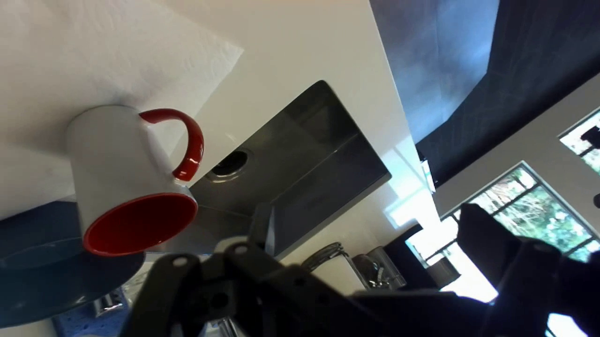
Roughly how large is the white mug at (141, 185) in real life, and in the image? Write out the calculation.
True span: about 12.6 cm
Opposite edges: (129, 107), (151, 245)
Span in the image = sqrt((151 - 129)^2 + (245 - 107)^2) = 140 px
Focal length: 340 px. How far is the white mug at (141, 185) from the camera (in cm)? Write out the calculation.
Depth = focal length * true span / span in the image = 340 * 12.6 / 140 = 30.6 cm
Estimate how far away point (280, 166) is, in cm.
88.9
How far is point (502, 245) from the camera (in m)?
0.12
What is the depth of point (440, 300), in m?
0.09
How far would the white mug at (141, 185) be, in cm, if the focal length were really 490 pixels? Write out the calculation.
Depth = focal length * true span / span in the image = 490 * 12.6 / 140 = 44.1 cm
